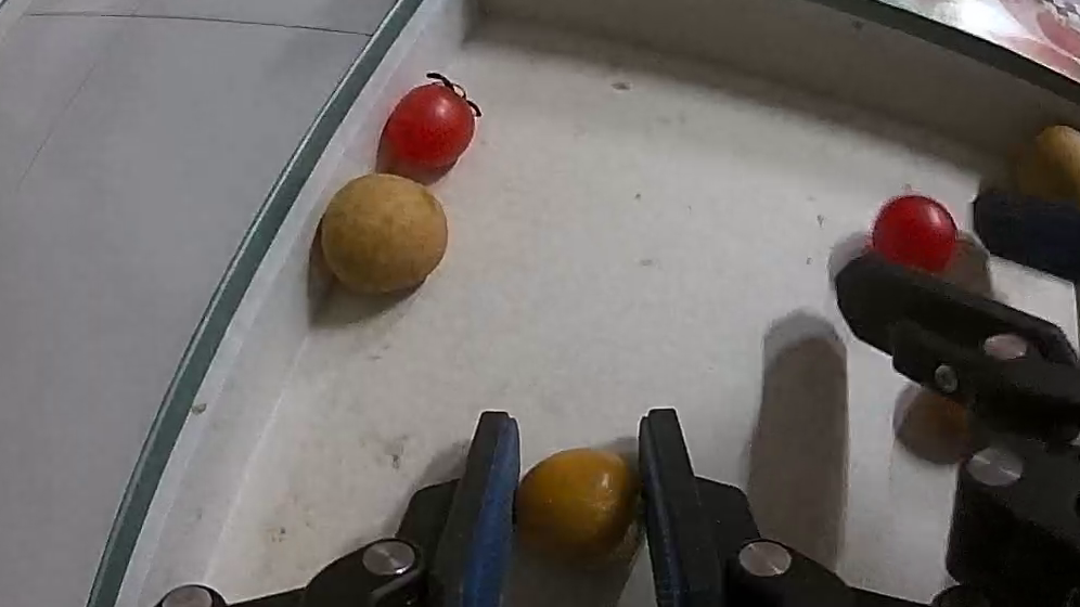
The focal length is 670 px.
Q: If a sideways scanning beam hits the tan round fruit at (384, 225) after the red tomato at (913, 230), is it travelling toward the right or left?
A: left
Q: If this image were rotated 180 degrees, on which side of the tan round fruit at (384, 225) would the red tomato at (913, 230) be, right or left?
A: left
